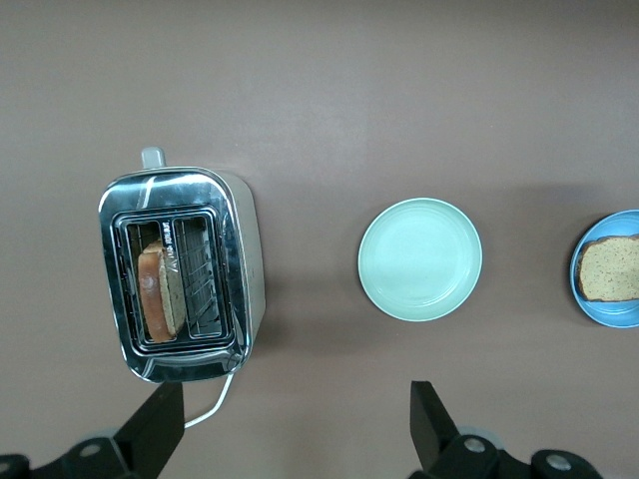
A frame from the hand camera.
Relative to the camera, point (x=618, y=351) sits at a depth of 26.4 in.
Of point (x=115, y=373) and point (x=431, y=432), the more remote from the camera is point (x=115, y=373).
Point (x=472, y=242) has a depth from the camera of 24.3 in.
